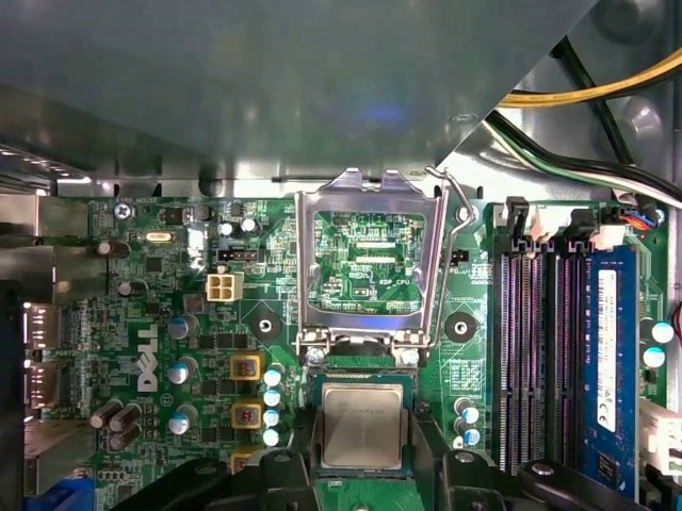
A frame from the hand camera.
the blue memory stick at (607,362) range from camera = 14.0 centimeters
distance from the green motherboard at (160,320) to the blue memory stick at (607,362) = 16.2 centimeters
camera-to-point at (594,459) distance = 14.7 centimeters
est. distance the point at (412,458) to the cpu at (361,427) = 2.1 centimeters
